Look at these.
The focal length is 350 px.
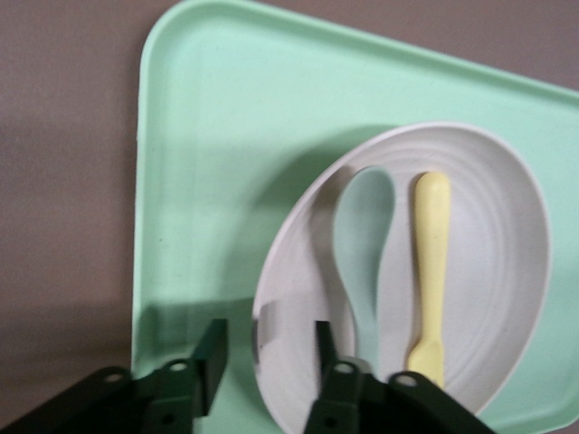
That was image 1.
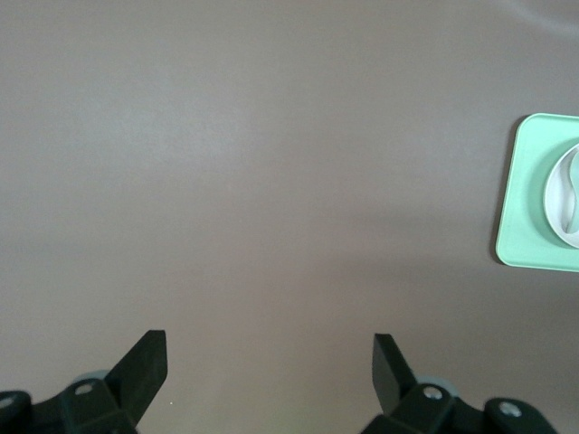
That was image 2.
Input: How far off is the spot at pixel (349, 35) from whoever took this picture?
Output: Close to 0.576 m.
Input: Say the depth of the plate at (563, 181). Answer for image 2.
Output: Somewhere near 0.583 m.
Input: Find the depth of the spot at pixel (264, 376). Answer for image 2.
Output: I'd estimate 0.661 m.
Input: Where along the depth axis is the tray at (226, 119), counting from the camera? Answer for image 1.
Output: Somewhere near 0.154 m.
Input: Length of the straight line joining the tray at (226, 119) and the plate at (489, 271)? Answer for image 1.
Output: About 0.190 m.
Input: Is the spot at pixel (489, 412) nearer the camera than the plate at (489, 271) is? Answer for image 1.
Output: no
